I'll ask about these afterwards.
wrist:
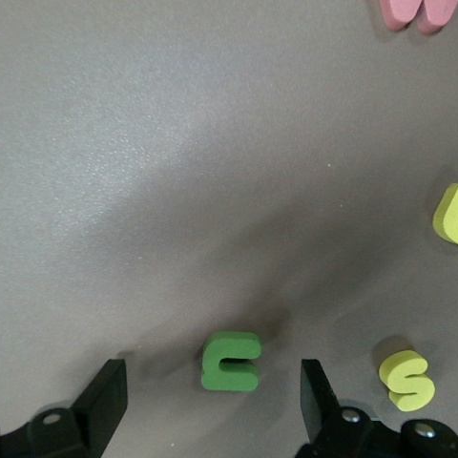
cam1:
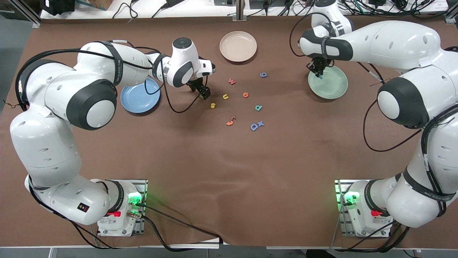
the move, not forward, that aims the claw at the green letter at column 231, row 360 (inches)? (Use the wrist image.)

I'd say 0.3 inches right and 0.3 inches up.

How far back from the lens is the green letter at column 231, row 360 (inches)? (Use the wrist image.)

It's about 6.3 inches away.

